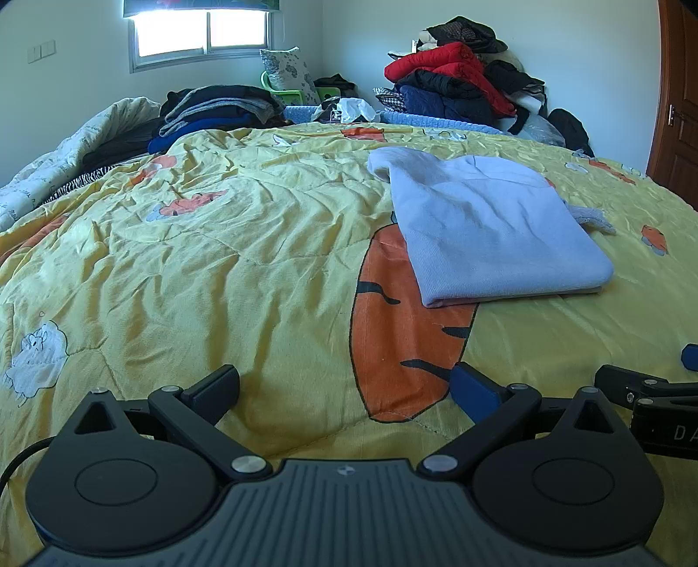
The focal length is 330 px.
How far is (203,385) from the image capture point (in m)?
0.108

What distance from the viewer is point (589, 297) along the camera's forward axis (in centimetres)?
19.0

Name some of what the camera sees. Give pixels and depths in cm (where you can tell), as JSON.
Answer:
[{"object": "window", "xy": [200, 30]}, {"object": "pale blue garment", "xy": [493, 226], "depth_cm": 22.8}, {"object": "door", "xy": [676, 109]}, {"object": "yellow bedspread", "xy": [217, 262], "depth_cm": 22.3}, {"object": "rolled white quilt", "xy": [52, 165]}]

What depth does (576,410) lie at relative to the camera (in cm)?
7.0

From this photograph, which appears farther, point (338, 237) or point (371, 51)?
point (371, 51)

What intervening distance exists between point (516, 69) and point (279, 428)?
2067 mm

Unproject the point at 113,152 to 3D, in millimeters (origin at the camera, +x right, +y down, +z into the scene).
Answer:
(-626, -370, 660)

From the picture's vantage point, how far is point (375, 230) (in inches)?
10.09

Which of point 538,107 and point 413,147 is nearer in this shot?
point 413,147

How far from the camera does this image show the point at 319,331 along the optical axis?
17.0cm

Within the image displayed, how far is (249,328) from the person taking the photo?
172mm

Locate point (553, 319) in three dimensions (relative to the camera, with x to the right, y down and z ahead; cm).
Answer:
(13.1, 1.9, 17.4)

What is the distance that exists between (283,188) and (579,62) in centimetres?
217.8

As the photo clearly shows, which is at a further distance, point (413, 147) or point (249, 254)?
point (413, 147)

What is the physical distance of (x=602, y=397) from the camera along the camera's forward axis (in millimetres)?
72

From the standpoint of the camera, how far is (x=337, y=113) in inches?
30.84

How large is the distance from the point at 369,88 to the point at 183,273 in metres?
2.610

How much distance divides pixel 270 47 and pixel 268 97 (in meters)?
1.925
